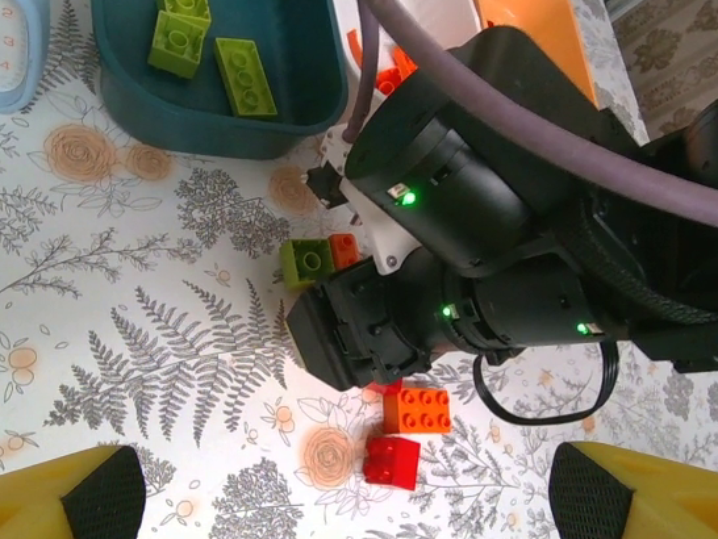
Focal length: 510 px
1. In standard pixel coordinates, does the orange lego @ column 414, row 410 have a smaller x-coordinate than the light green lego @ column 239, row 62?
No.
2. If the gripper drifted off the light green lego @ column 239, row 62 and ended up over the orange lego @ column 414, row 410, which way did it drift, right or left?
Right.
